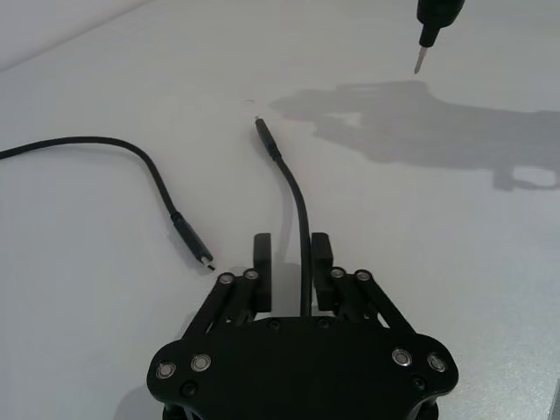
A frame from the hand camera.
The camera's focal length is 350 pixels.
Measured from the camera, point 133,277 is 181 mm away.
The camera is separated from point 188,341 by 104 mm.
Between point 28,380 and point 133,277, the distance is 60 mm.
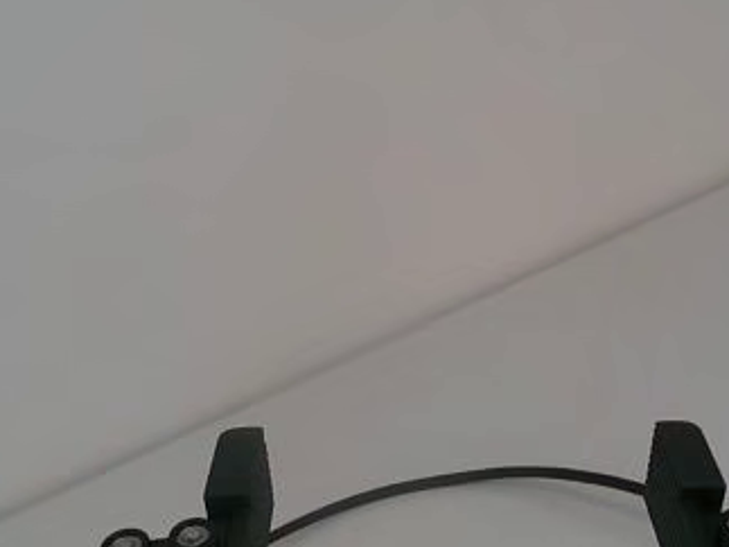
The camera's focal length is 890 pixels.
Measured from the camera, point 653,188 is 571 mm away.
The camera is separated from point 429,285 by 516 mm.
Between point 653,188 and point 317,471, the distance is 298 mm.
